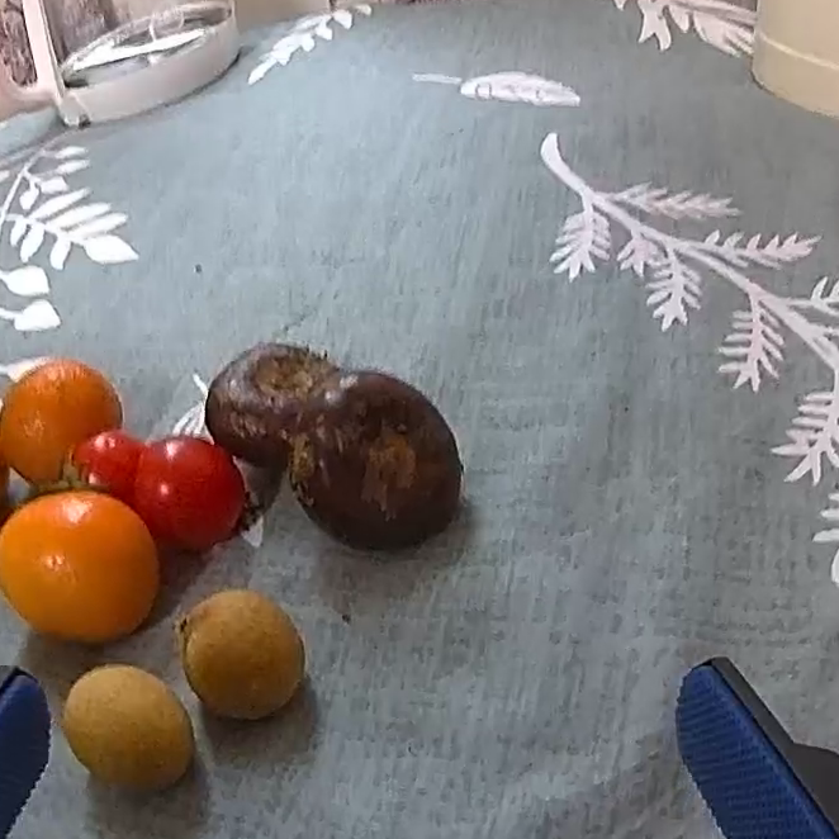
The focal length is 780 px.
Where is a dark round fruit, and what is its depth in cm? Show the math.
Location: (370, 454)
Endpoints: (368, 548), (385, 374)
Apparent span = sqrt((385 - 368)^2 + (548 - 374)^2) = 175 px
Actual span ≈ 4.2 cm
Distance from the camera = focal length * actual span / apparent span = 780 * 4.2 / 175 = 18.7 cm
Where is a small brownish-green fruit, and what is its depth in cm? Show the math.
Location: (237, 643)
Endpoints: (212, 595), (271, 714)
Apparent span = sqrt((271 - 212)^2 + (714 - 595)^2) = 133 px
Actual span ≈ 2.8 cm
Distance from the camera = focal length * actual span / apparent span = 780 * 2.8 / 133 = 16.4 cm
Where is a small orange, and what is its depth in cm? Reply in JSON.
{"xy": [75, 558], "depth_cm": 17.2}
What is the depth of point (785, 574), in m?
0.158
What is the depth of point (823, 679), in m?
0.138
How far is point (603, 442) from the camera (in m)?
0.199
